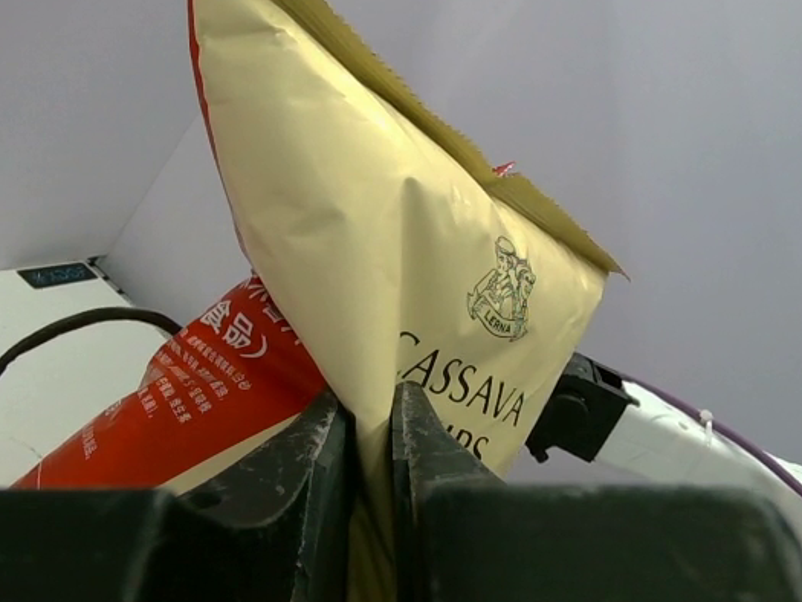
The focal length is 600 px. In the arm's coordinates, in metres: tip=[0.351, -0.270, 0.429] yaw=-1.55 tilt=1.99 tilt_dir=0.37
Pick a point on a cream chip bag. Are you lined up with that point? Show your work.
Cream chip bag: pixel (420, 266)
Going straight down, the gripper lands at: (376, 392)
Gap right in the picture: about -0.012 m (measured parallel to the ground, though from here the point appears right of the landing spot)
Gap up in the picture: about -0.007 m (measured parallel to the ground, though from here the point appears above the landing spot)
Picture right, in the arm's axes = (cos(yaw), sin(yaw)) = (cos(-1.55), sin(-1.55)) = (0.021, -1.000)
Picture up, in the arm's axes = (-sin(yaw), cos(yaw)) = (1.000, 0.021)
Move = gap right * picture right + gap up * picture up = -0.012 * (0.021, -1.000) + (-0.007) * (1.000, 0.021) = (-0.007, 0.012) m
Goal = tip + move = (0.351, -0.270) + (-0.007, 0.012) = (0.344, -0.258) m
Length of the move = sqrt((-0.007)^2 + 0.012^2) = 0.014 m
Lined up (within 0.02 m)? 0.014 < 0.02, so yes
